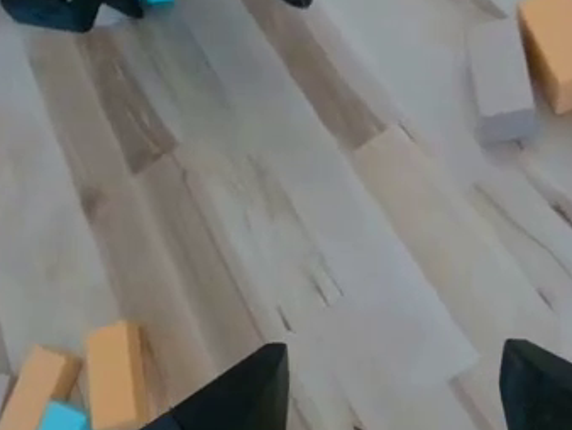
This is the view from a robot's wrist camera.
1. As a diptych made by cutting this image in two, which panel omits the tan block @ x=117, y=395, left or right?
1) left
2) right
2
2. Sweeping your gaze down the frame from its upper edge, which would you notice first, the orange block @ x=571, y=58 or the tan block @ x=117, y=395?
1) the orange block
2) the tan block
1
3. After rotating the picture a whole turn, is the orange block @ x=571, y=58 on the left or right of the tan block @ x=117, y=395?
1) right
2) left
1
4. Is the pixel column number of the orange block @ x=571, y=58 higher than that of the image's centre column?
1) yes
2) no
1
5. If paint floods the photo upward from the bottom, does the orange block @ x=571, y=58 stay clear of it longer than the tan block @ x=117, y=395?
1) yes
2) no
1
